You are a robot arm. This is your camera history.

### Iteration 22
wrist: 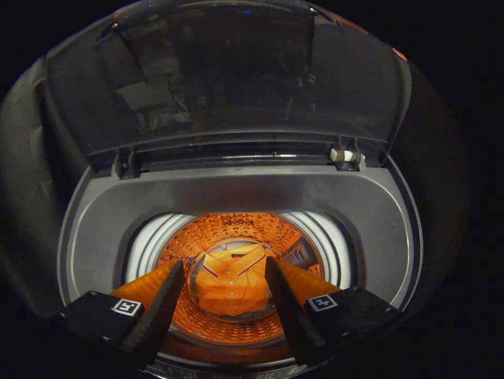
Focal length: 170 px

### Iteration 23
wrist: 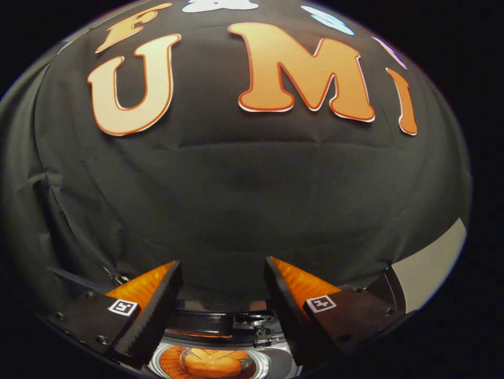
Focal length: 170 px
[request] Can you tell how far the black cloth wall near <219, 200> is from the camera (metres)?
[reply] 0.459 m
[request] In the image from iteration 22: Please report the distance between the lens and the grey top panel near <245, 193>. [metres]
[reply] 0.168 m
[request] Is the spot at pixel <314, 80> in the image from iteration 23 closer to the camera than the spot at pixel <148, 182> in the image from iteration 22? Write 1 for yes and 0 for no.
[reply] 0

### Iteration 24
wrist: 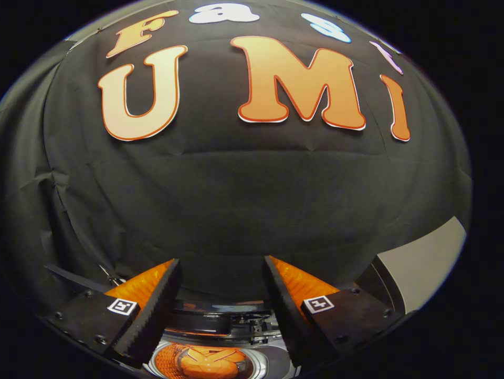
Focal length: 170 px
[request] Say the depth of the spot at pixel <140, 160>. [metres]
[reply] 0.433 m
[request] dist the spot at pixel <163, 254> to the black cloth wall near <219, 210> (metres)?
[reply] 0.334 m
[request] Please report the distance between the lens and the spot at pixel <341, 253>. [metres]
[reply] 0.575 m
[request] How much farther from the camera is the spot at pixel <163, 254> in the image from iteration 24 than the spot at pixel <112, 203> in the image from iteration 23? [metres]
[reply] 0.098 m

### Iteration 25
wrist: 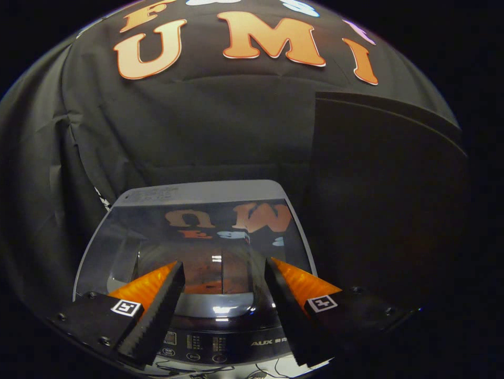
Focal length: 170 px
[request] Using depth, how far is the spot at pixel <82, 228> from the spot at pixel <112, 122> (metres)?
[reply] 0.622 m
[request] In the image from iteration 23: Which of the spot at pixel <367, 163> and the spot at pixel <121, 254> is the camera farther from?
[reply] The spot at pixel <121, 254>
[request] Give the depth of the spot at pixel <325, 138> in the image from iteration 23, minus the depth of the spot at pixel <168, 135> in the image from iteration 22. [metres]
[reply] 0.256 m
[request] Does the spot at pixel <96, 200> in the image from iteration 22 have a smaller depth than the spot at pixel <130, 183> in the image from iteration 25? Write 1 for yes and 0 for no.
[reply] 1
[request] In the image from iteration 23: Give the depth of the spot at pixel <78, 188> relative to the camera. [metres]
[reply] 0.386 m
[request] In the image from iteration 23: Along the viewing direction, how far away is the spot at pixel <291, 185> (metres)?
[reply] 0.444 m
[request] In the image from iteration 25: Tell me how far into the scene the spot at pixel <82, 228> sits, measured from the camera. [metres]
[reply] 0.519 m
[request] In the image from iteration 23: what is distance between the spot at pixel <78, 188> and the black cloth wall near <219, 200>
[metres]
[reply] 0.548 m
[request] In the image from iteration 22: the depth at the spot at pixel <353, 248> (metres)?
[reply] 0.177 m
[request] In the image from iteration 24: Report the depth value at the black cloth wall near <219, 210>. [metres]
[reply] 0.494 m
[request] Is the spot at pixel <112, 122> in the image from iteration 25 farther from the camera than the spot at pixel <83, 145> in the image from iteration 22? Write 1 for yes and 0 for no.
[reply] 1
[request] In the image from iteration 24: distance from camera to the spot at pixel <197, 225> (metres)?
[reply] 0.513 m
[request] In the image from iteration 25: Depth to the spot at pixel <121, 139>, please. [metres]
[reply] 0.567 m
